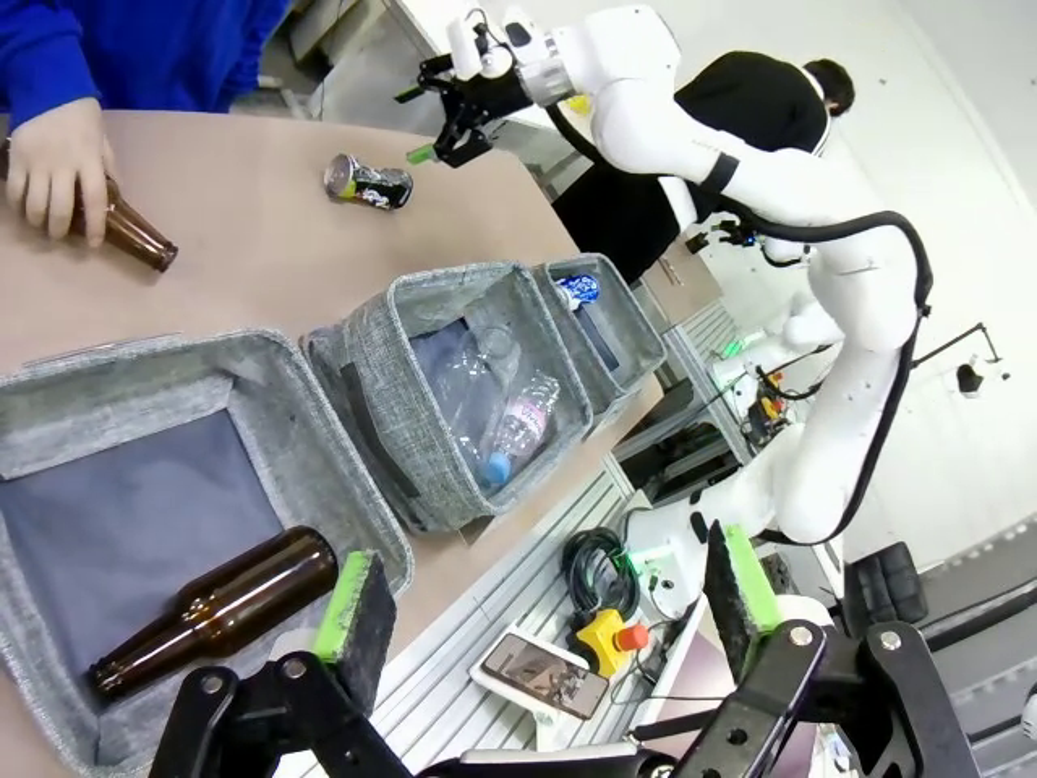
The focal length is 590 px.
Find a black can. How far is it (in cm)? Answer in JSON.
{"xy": [383, 187], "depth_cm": 69.1}
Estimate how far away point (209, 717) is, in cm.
8.2
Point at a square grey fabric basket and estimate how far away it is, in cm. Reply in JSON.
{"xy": [365, 363], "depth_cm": 47.8}
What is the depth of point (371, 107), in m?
2.10
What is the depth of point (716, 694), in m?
0.89
